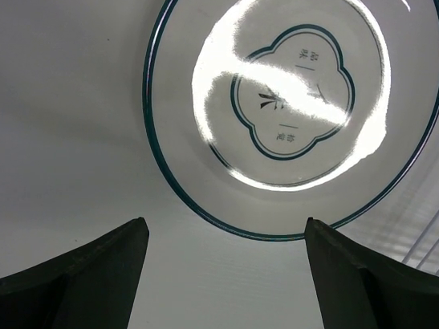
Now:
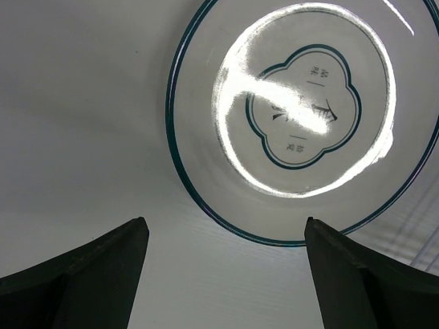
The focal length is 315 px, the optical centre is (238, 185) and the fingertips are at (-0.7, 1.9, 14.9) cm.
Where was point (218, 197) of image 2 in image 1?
[206, 195]
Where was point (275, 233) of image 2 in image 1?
[268, 228]
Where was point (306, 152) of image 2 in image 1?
[297, 141]
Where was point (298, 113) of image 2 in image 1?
[287, 100]
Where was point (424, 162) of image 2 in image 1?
[422, 147]
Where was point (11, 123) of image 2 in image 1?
out of view
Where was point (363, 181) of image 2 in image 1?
[359, 172]
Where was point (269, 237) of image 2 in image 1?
[262, 232]
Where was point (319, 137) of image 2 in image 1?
[311, 125]
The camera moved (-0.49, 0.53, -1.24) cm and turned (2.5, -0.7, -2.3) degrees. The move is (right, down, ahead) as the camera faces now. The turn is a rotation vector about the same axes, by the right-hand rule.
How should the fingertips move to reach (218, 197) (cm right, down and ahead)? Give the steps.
In image 1: (206, 195)
Lens distortion: small, but the point shifts too little to triangulate reliably
Estimated depth ≈ 21.3 cm
Right of the camera = (x − centre x) × depth ÷ focal length = (218 − 238) × 21.3 ÷ 315 = -1.4 cm
Down from the camera = (y − centre y) × depth ÷ focal length = (197 − 185) × 21.3 ÷ 315 = 0.8 cm
From the fingertips = (right, down, depth) − fingertips = (-1.4, 0.8, 21.3) − (-0.7, 1.9, 14.9) = (-0.7, -1.1, 6.4) cm
Would the fingertips close on that exact spot? no
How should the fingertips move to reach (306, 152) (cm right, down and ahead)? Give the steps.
In image 1: (297, 141)
Lens distortion: small
With the camera's turn undone = (297, 141) rotated by (-2.5, 0.7, 2.3) degrees = (302, 157)
Parallax in y = 157 − 152 = 5 px, too small to triangulate
Estimated depth ≈ 21.1 cm
Right of the camera = (x − centre x) × depth ÷ focal length = (306 − 238) × 21.1 ÷ 315 = 4.6 cm
Down from the camera = (y − centre y) × depth ÷ focal length = (152 − 185) × 21.1 ÷ 315 = -2.2 cm
From the fingertips = (right, down, depth) − fingertips = (4.6, -2.2, 21.1) − (-0.7, 1.9, 14.9) = (5.3, -4.1, 6.2) cm
Would the fingertips close on that exact spot? no
